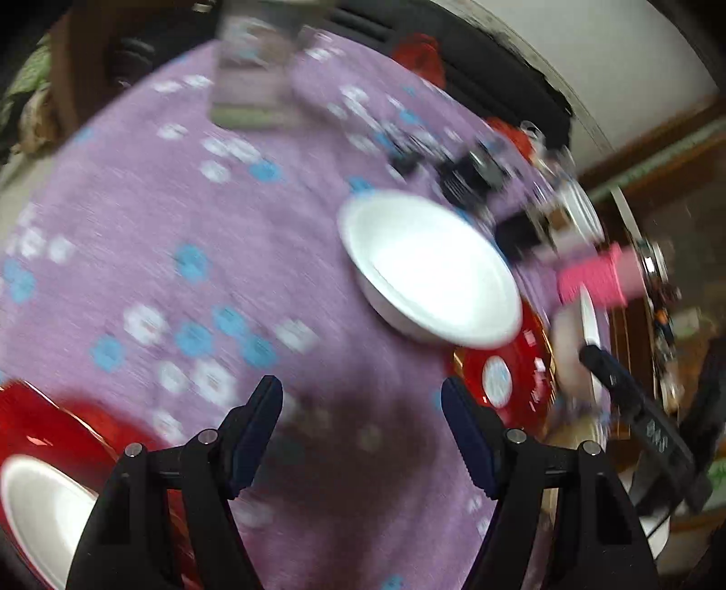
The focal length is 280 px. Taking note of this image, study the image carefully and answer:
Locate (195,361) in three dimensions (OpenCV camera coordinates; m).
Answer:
(-0.097, 0.033, 0.139)

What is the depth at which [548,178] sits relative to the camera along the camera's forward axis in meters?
0.879

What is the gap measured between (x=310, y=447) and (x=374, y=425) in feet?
0.154

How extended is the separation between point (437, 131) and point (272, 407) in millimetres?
362

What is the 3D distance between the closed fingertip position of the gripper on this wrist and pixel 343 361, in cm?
5.2

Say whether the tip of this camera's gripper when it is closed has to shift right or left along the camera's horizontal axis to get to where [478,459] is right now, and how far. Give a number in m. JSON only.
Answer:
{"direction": "right", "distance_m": 0.035}

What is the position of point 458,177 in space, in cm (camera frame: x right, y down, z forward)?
(9.9, -13.2, 25.4)

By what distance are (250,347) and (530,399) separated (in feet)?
0.877

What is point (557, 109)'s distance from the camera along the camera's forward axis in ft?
2.768

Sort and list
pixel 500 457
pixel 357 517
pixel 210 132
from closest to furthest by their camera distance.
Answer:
pixel 500 457, pixel 357 517, pixel 210 132

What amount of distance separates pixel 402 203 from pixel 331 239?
58 mm

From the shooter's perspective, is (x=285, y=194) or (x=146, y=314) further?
(x=285, y=194)

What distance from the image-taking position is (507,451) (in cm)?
6.4

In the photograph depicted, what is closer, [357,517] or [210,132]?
[357,517]

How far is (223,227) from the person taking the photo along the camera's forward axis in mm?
165

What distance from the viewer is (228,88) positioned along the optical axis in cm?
14.7

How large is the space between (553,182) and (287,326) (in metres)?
1.200

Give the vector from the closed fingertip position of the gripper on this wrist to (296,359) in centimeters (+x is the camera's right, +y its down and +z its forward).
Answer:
(-4.1, -0.1, 3.6)

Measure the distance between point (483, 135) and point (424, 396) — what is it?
420 millimetres

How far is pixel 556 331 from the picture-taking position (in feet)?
0.856

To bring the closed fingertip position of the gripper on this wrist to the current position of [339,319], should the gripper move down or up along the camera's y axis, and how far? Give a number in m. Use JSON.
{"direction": "up", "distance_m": 0.026}

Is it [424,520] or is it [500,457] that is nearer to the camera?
[500,457]

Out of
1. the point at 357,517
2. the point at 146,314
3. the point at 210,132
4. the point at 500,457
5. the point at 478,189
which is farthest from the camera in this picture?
the point at 478,189

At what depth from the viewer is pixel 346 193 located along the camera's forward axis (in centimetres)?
21.8

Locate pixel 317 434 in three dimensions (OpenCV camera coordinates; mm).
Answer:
(-28, 81, 160)

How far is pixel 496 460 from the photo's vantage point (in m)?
0.062

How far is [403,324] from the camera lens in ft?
0.548
